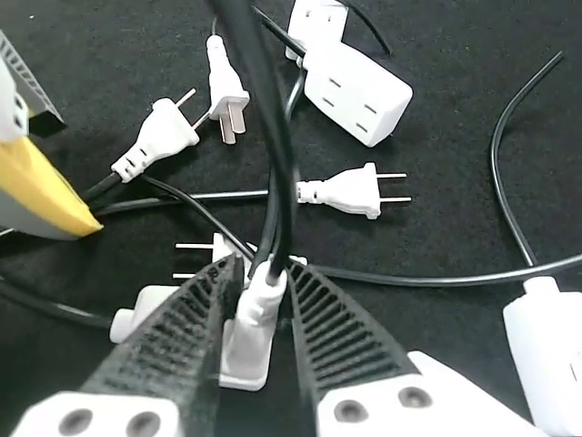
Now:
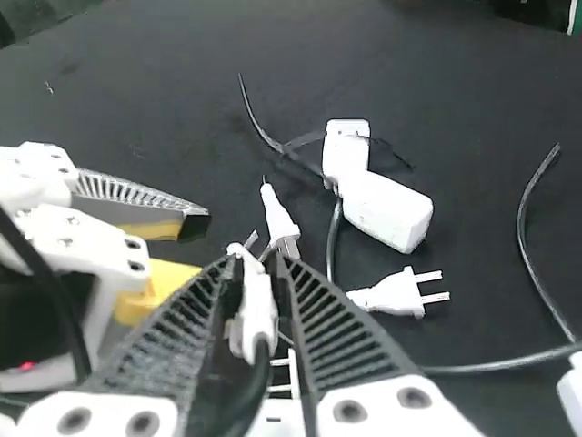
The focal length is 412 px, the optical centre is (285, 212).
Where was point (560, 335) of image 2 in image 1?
[518, 256]
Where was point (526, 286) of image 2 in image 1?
[491, 200]
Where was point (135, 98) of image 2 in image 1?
out of view
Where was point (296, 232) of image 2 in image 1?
[244, 97]
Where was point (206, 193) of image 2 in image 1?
[134, 35]
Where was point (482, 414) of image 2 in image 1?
[422, 326]
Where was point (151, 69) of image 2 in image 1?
out of view
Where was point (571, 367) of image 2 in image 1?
[524, 292]
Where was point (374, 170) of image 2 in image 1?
[348, 43]
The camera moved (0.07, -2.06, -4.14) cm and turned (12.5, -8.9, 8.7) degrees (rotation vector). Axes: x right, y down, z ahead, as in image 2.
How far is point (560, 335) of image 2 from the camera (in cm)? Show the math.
Same point in image 1: (518, 256)
Lens distortion: small
Corrected for the turn = (518, 256) rotated by (-12.5, 8.9, -8.7) degrees = (636, 313)
Disparity in x = 636 - 560 = 76 px
Pixels from centre = 636 - 285 = 351 px
Depth = (focal length * move right - pixels from centre * move ahead) / disparity = (412 * 0.07 - 351 * (-4.14)) / 76 = (28.84 - (-1453.14)) / 76 = 1481.98 / 76 = 19.5 cm
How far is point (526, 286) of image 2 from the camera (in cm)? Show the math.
Same point in image 1: (491, 200)
Lens distortion: small
Corrected for the turn = (491, 200) rotated by (-12.5, 8.9, -8.7) degrees = (583, 254)
Disparity in x = 583 - 526 = 57 px
Pixels from centre = 583 - 285 = 298 px
Depth = (focal length * move right - pixels from centre * move ahead) / disparity = (412 * 0.07 - 298 * (-4.14)) / 57 = (28.84 - (-1233.72)) / 57 = 1262.56 / 57 = 22.2 cm
